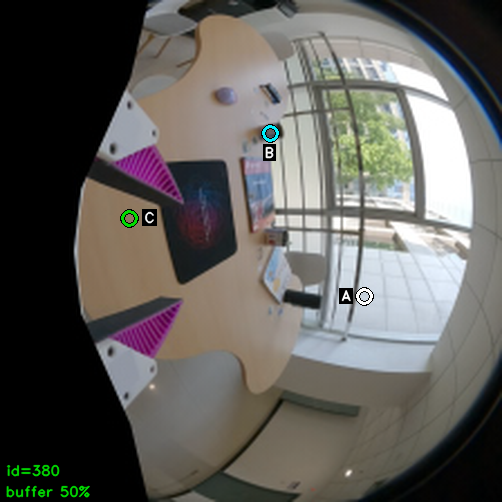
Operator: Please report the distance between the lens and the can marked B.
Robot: approx. 664 mm
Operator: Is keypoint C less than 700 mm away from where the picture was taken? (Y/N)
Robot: Y
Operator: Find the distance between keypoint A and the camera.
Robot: approx. 2655 mm
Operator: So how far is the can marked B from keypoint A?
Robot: approx. 2865 mm
